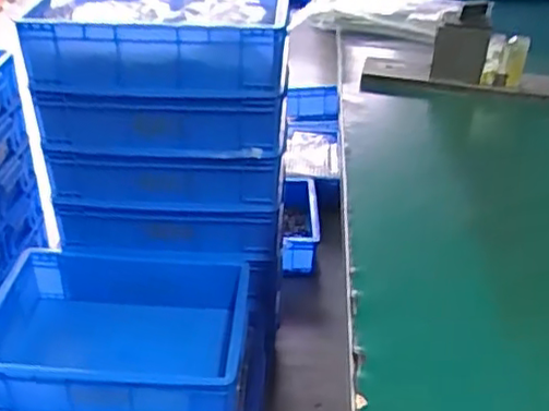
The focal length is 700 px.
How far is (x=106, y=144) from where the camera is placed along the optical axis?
115.4 centimetres

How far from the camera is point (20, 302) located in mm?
1175

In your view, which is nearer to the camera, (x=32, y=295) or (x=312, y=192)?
(x=32, y=295)

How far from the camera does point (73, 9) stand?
3.798 feet

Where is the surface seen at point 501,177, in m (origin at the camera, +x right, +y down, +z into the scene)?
(0.196, -0.024, 0.613)

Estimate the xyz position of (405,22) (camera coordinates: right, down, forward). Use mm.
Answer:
(168, -234, 926)

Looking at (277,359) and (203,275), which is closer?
(203,275)

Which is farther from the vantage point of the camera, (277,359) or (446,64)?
(277,359)

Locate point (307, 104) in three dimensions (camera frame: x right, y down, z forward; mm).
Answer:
(109, -343, 2425)

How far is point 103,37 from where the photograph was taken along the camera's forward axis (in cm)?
105.8

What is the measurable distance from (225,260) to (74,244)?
0.275m

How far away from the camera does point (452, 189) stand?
0.610m

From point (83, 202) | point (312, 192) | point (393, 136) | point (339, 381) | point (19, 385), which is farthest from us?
point (312, 192)

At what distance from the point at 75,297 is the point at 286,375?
438mm

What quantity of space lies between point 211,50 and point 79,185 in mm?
347

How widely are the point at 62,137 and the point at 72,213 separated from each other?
13.9 cm

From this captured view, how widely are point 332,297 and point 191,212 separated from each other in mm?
696

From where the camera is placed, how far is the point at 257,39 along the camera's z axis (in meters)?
1.035

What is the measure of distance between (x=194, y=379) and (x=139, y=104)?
0.438 meters

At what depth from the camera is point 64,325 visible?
1.265 m

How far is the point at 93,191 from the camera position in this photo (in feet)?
3.941

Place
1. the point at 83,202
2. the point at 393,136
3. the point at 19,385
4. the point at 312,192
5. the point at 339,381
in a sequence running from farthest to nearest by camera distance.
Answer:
the point at 312,192 > the point at 339,381 > the point at 83,202 > the point at 19,385 > the point at 393,136

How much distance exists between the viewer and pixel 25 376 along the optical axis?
0.999 meters
